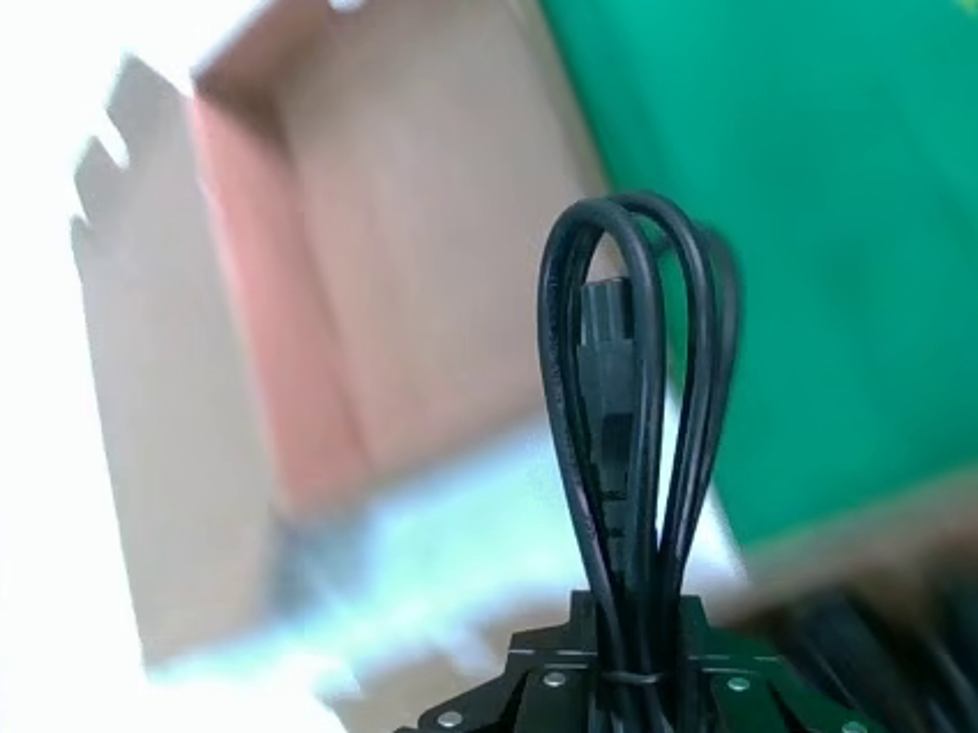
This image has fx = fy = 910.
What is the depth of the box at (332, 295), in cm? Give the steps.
Real span ≈ 22.7 cm
Endpoints: (191, 95), (445, 455)
Span in the image = √((445 − 191)² + (455 − 95)²) = 441 px
Distance from the camera = focal length × real span ÷ span in the image = 910 × 22.7 ÷ 441 = 46.8 cm
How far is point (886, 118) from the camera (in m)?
0.33
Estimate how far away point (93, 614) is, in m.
0.58
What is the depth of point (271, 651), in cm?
48.5
